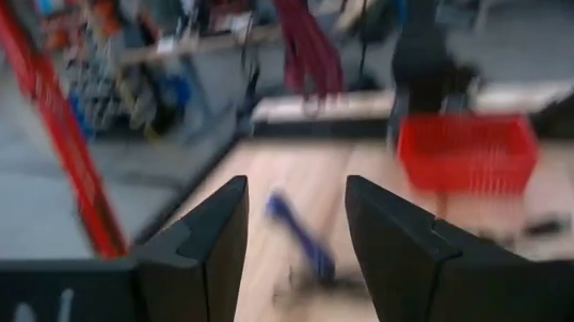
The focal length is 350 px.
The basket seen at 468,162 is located 38 centimetres from the end effector's fingertips.
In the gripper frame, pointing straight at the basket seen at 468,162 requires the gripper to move down.
